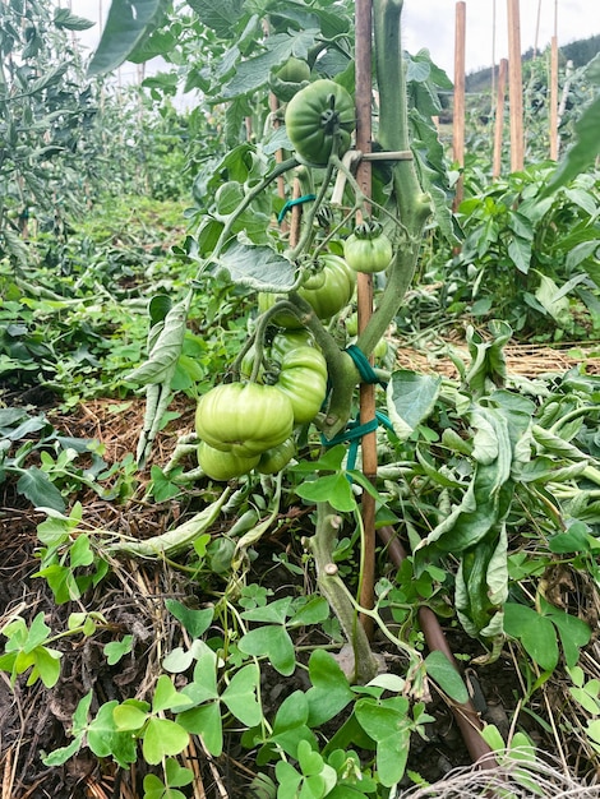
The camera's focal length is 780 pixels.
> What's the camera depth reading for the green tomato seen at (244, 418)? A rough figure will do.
~61 cm.
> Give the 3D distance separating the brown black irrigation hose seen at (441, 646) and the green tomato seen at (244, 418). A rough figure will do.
~28 cm.
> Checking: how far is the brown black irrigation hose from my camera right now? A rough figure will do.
~70 cm.
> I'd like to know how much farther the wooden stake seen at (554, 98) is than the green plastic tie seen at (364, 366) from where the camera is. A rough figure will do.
~200 cm.
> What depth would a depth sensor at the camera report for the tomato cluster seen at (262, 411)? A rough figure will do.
~61 cm.
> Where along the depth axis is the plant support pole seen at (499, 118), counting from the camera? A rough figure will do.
~278 cm.
